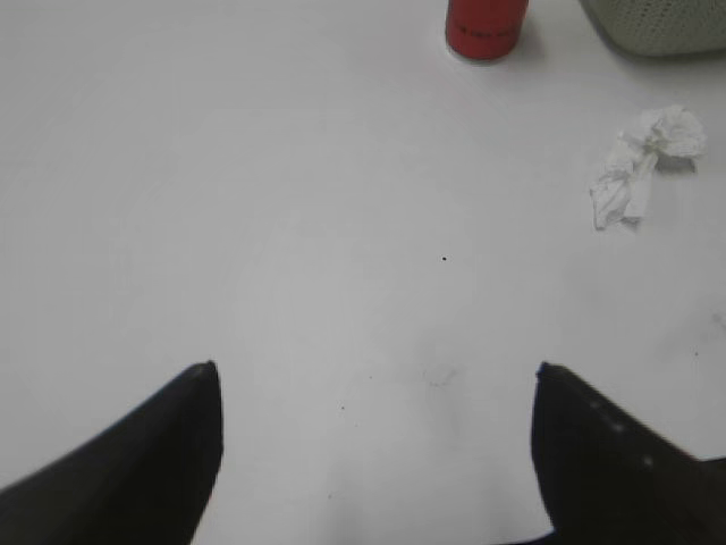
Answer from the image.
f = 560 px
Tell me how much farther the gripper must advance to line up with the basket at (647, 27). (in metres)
Around 0.332 m forward.
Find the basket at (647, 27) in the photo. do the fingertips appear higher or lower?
In the photo, the fingertips appear lower than the basket at (647, 27).
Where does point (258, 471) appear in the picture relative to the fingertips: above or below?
Point (258, 471) appears below the fingertips in the picture.
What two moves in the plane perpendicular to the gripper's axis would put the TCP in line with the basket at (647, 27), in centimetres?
Move 19.8 cm to the right and 7.9 cm up.
